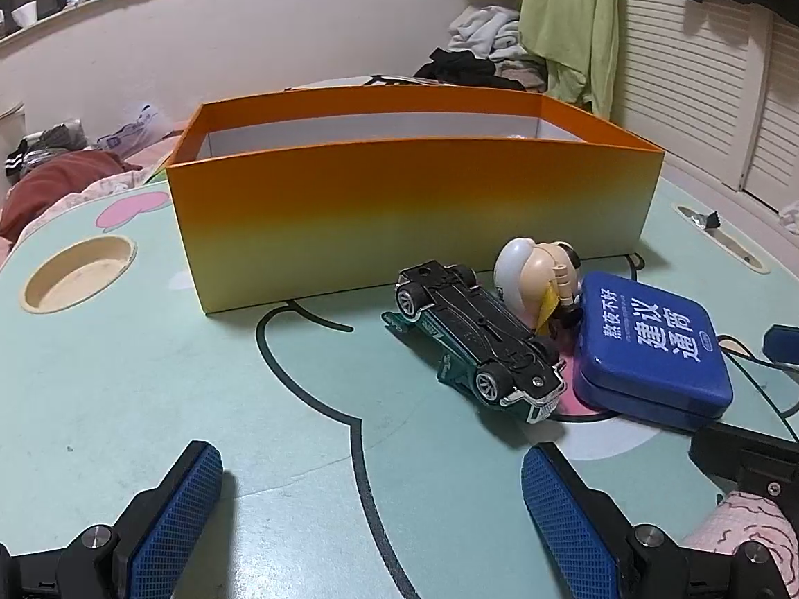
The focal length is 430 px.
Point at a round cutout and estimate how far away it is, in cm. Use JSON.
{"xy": [84, 267], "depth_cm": 22.5}
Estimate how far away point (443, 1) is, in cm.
113.0
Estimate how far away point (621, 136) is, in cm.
20.0
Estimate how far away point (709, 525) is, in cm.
9.2
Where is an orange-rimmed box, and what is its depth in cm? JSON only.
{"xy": [303, 193], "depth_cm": 14.9}
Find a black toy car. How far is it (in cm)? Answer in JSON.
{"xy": [496, 361], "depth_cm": 12.0}
